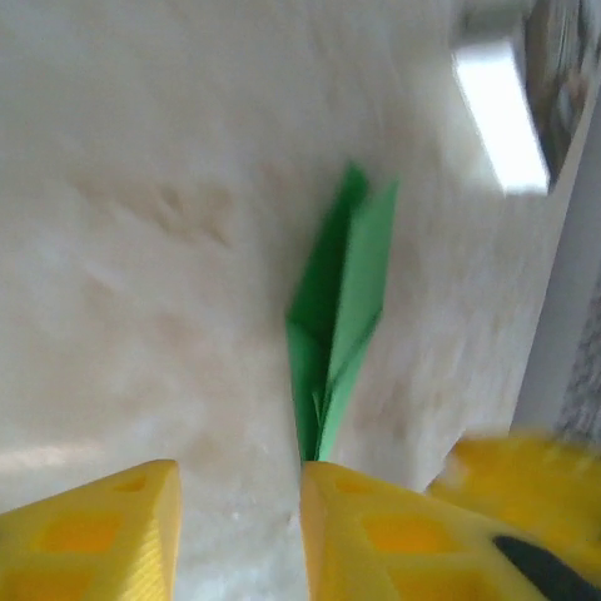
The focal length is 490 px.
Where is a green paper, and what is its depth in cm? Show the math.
Pixel: (336, 312)
Edge pixels: (295, 419), (378, 194)
Apparent span = √((378 − 295)² + (419 − 194)²) = 240 px
Real span ≈ 13.9 cm
Depth = focal length × real span ÷ apparent span = 490 × 13.9 ÷ 240 = 28.4 cm
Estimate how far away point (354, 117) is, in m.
0.27
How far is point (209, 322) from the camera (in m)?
0.23
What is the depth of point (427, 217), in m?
0.36
